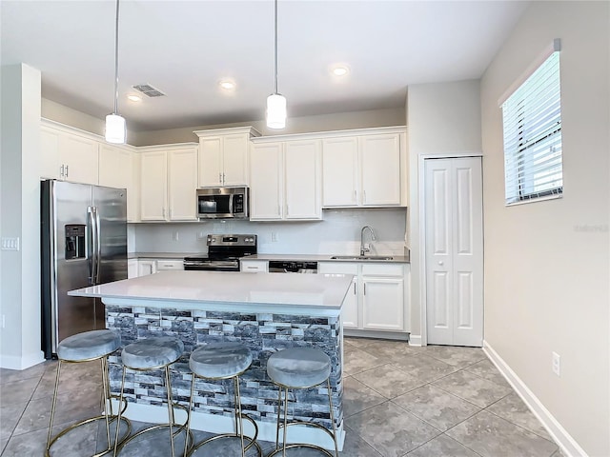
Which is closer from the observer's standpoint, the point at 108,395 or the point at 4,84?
the point at 108,395

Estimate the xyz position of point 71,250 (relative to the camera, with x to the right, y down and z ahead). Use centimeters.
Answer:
(-233, 22, 328)

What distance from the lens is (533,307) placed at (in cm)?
227

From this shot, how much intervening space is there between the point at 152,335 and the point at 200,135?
3035 mm

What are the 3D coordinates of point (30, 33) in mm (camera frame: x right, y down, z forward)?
(-2139, -1516, 2564)

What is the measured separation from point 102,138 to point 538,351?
4905 millimetres

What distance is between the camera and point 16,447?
6.30 ft

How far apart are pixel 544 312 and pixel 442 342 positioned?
155cm

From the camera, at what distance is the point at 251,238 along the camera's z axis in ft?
14.8

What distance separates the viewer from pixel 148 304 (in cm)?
211

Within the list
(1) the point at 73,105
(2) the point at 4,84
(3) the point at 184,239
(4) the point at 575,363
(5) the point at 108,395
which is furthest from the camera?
(3) the point at 184,239

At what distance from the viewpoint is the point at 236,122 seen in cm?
477

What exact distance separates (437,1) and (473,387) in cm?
284

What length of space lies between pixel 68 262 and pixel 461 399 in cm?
368

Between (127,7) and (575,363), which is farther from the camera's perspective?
(127,7)

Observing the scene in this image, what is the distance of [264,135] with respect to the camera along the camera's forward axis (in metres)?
4.60

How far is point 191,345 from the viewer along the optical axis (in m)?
2.09

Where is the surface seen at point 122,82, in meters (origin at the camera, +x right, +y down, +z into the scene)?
(-1.87, -1.50, 3.38)

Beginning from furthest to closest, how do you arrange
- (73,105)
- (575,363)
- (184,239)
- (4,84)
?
(184,239) → (73,105) → (4,84) → (575,363)

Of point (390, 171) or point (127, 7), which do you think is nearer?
point (127, 7)

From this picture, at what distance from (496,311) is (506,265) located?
0.54 m

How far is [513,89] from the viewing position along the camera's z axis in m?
2.48

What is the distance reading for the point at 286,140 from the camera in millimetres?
4180
